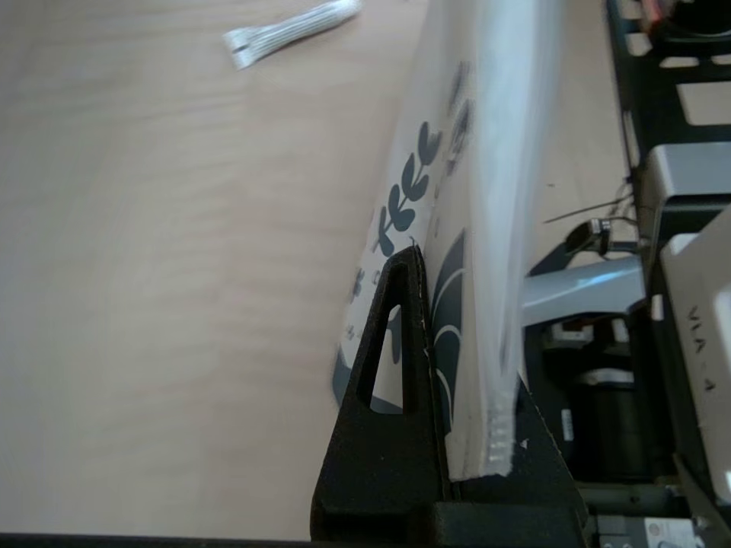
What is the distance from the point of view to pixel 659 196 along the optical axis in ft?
1.331

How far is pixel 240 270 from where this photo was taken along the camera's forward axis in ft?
0.733

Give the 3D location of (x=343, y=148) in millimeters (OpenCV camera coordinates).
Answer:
(-11, -62, 248)

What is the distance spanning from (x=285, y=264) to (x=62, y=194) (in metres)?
0.121

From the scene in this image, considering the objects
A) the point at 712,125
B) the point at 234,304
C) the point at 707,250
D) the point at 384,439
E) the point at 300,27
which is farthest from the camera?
the point at 712,125

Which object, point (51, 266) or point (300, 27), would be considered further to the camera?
point (300, 27)

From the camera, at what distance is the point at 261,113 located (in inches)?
10.26

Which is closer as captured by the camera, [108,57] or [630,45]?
[108,57]

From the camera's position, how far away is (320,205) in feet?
0.772

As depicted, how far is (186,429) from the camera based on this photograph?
196 mm

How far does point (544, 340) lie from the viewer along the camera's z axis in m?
0.819

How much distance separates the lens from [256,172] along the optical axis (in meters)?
0.245

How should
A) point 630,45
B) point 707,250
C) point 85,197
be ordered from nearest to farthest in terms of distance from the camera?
point 85,197, point 707,250, point 630,45

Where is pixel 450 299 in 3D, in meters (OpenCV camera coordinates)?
(0.015, 0.005, 0.089)

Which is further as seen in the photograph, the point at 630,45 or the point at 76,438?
the point at 630,45

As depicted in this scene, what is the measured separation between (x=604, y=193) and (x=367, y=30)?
1032 mm

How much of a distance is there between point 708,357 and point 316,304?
11.44 inches

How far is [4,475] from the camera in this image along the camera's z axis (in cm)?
19.3

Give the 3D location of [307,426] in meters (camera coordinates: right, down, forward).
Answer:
(-0.023, 0.060, 0.194)

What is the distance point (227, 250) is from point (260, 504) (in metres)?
0.109

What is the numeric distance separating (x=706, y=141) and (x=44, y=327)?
49.9cm

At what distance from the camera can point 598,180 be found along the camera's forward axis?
1159mm

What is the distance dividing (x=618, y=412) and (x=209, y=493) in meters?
0.685
